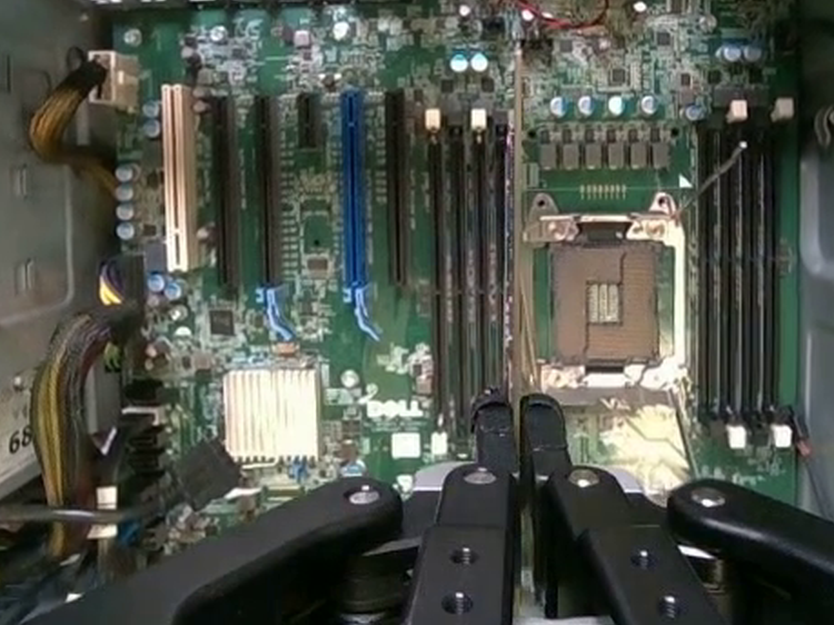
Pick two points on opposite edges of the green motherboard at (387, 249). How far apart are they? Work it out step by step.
Physical size ≈ 31.0 cm
Opposite edges: (146, 268), (796, 218)
Size in pixels = √((796 - 146)² + (268 - 218)²) = 652 px
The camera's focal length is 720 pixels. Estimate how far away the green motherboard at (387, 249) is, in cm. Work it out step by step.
Distance = focal length × physical size / size in pixels = 720 × 31.0 / 652 = 34.2 cm
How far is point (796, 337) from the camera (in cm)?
33.4
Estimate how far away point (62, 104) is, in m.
0.273
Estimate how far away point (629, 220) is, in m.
0.334
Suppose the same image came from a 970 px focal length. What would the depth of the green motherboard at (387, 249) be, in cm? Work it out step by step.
Distance = focal length × physical size / size in pixels = 970 × 31.0 / 652 = 46.1 cm
